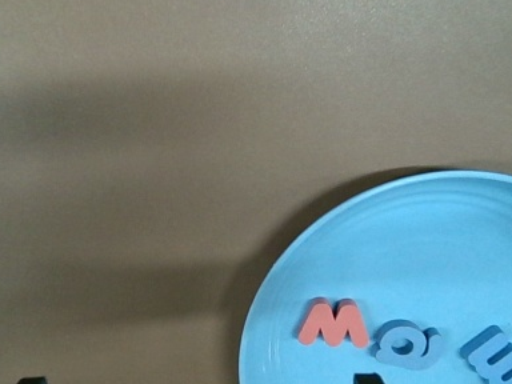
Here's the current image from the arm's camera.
(1) To move the blue plate at (456, 252) closer to the middle of the picture, which way would it have to go, left or right?
Solution: Left
(2) Relative to the gripper, which way, left or right in the camera view, is the red letter's sideways misalignment?
Solution: Right
(3) Were the blue plate at (456, 252) exchanged with an item placed at the very middle of the picture, in which direction, left or right, would the item be carried?
Solution: Right
